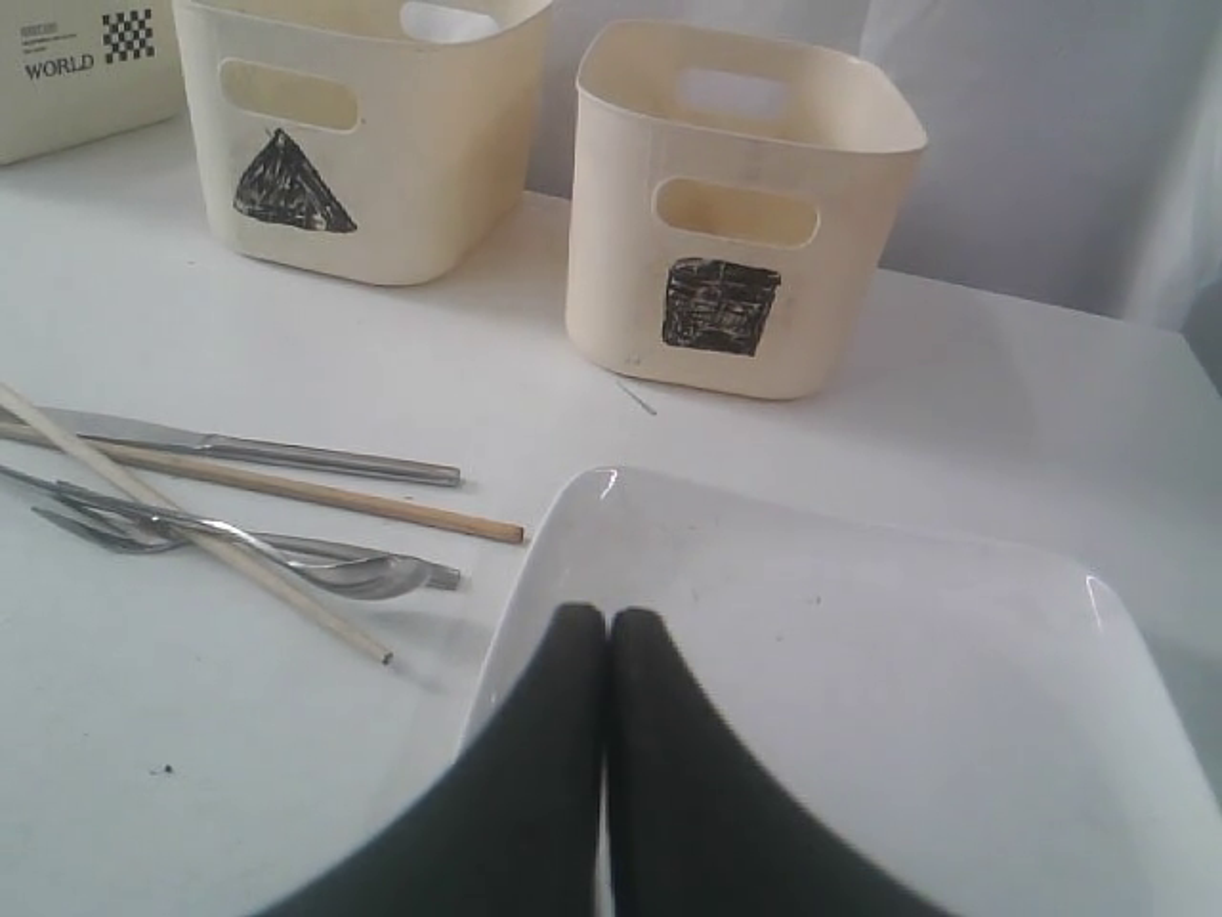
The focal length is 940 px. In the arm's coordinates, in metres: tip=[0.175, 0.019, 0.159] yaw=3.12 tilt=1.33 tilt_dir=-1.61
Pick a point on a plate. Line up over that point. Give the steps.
Plate: pixel (858, 690)
Going straight down, the gripper lands: below the picture
Error right in the picture: about 0.111 m
Error up in the picture: about 0.152 m
Picture right, in the arm's axes = (cos(yaw), sin(yaw)) = (cos(3.12), sin(3.12)) = (-1.000, 0.022)
Picture up, in the arm's axes = (-sin(yaw), cos(yaw)) = (-0.022, -1.000)
Move = error right * picture right + error up * picture up = 0.111 * (-1.000, 0.022) + 0.152 * (-0.022, -1.000) = (-0.114, -0.150) m
Target = tip + move = (0.175, 0.019) + (-0.114, -0.150) = (0.061, -0.131) m
Length of the move = sqrt((-0.114)^2 + (-0.150)^2) = 0.188 m
Lined up to begin with (within 0.02 m)? 0.188 >= 0.02, so no
